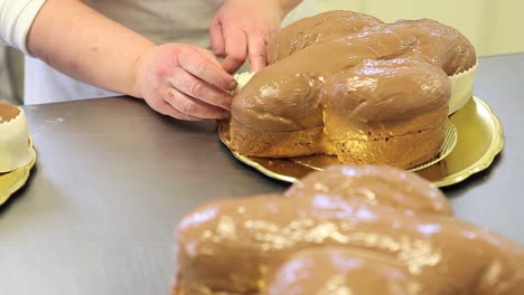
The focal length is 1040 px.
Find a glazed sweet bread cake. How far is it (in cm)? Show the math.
Position in the image: (352, 89)
Opposite edges: (233, 114), (475, 63)
Size in the image = √((475 - 233)² + (114 - 63)²) = 247 px
Actual size ≈ 29.3 cm
Depth = focal length · actual size / size in the image = 1040 · 29.3 / 247 = 123.4 cm
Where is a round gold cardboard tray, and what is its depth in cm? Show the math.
Position in the image: (438, 171)
Opposite edges: (236, 158), (503, 140)
Size in the image = √((503 - 236)² + (158 - 140)²) = 268 px
Actual size ≈ 32.2 cm
Depth = focal length · actual size / size in the image = 1040 · 32.2 / 268 = 125.0 cm
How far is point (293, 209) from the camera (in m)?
0.867
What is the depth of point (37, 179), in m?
1.245
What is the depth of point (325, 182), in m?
0.918
